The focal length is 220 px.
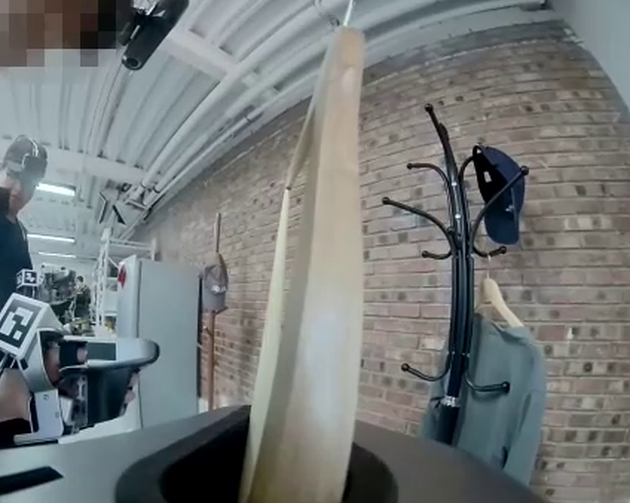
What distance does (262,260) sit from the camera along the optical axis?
135.3 cm

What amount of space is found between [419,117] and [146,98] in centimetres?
196.2

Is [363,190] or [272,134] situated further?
[272,134]

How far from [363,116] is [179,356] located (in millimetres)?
1986

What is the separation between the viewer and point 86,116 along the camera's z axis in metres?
1.333

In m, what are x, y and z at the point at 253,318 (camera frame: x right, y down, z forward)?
(-0.379, 0.415, 1.317)

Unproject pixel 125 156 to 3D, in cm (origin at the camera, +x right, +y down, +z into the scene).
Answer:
(-208.5, -121.9, 198.8)

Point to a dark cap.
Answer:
(504, 202)

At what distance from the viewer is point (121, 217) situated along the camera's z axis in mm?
2133

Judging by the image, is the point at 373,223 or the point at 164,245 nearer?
the point at 373,223

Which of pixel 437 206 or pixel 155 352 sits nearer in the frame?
pixel 155 352

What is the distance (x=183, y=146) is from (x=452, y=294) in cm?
230.5

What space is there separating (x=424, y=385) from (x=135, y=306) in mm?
1697

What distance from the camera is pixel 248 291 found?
1374 mm

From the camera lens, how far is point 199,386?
1500 mm

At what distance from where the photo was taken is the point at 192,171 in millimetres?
2072

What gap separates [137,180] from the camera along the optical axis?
2.212 metres

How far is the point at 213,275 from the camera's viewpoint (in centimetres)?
102.3

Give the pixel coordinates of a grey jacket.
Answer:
(508, 399)
